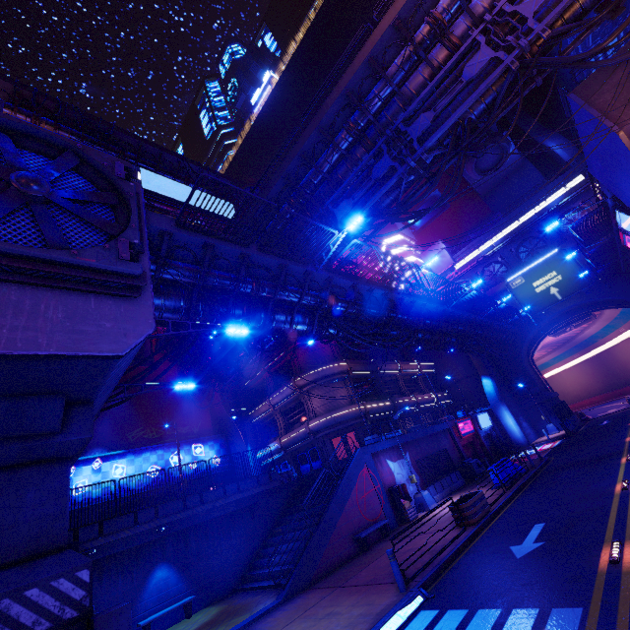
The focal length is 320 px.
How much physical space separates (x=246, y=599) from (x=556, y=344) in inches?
2615

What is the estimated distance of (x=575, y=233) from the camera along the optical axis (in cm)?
2056

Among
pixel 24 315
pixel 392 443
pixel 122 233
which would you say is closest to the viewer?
pixel 24 315

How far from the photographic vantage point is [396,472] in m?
21.3

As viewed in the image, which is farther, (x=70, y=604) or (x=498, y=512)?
(x=498, y=512)

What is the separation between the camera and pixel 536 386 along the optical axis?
38.9 meters

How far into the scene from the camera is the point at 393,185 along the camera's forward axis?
15.1m

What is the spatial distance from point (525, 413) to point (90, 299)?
152 ft

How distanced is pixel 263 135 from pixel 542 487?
7670 cm

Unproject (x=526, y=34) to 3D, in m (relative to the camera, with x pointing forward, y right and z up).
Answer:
(11.39, 7.64, 10.13)

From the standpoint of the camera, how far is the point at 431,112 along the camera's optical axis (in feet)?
44.1

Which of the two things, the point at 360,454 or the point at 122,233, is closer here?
the point at 122,233

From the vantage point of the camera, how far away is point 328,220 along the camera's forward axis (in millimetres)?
17859

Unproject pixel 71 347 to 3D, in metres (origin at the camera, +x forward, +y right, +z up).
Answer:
(6.29, -4.87, -0.66)

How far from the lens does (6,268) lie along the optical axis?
19.5 ft

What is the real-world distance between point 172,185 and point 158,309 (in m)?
37.1

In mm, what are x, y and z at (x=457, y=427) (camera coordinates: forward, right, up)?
(29156, 13166, -10432)

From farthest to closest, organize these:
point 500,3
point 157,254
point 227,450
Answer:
1. point 227,450
2. point 500,3
3. point 157,254

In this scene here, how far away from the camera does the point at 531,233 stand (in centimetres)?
4291

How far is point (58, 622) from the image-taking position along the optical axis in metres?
6.03

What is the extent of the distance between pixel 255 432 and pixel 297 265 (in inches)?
1153

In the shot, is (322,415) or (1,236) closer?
(1,236)

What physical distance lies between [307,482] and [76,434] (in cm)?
1779
